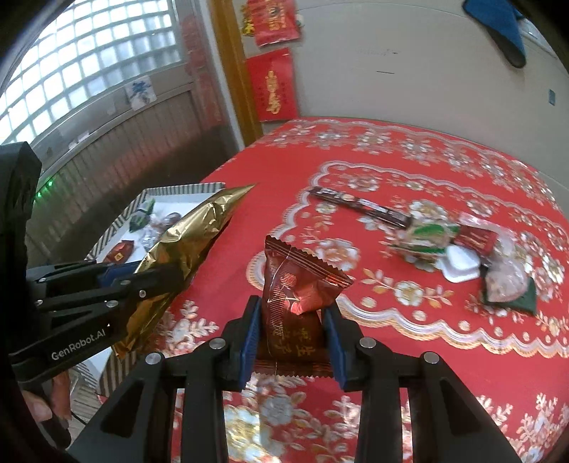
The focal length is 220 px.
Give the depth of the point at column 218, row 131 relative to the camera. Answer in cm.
Around 65.5 cm.
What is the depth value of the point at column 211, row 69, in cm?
Close to 51.1 cm.
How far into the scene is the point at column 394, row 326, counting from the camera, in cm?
I'd say 17.0 cm.
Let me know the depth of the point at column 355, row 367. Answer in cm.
Roughly 6.7 cm.
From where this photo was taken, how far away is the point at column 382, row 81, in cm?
45.0 cm from the camera.
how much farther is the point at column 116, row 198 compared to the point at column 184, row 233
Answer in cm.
Roughly 27.5 cm farther from the camera.
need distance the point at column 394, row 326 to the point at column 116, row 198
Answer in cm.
Around 61.9 cm, point to point.
